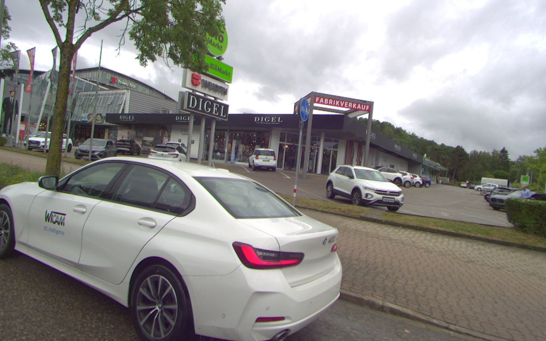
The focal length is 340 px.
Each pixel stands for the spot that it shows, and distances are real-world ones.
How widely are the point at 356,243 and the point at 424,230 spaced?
3.85m

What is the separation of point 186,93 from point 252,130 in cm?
1526

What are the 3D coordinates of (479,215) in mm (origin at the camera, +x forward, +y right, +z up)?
(16164, 9859, -2057)

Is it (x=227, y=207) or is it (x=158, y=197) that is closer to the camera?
(x=227, y=207)

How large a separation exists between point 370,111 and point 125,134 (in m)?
30.5

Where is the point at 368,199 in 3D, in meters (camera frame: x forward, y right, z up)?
(12.37, 3.47, -1.02)

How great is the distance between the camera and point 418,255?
7.09 meters

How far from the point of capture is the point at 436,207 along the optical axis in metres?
17.6

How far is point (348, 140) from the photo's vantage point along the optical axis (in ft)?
102

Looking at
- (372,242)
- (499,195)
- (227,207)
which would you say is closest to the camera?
(227,207)

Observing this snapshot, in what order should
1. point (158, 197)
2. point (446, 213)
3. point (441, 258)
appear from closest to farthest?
point (158, 197) < point (441, 258) < point (446, 213)

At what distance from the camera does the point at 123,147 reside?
33.9 m

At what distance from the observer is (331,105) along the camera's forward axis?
23930 millimetres

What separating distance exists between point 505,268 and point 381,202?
5473 mm

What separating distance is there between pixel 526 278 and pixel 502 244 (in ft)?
12.0

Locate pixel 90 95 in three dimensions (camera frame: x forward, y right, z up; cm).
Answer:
(4995, -2661, 1048)

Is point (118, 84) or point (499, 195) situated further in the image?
point (118, 84)

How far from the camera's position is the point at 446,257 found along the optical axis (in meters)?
7.35

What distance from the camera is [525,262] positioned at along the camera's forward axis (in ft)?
26.2

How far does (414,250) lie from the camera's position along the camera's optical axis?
750cm

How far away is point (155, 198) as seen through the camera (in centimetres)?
352

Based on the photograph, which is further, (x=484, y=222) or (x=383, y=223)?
(x=484, y=222)

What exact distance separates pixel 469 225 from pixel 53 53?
2607 cm
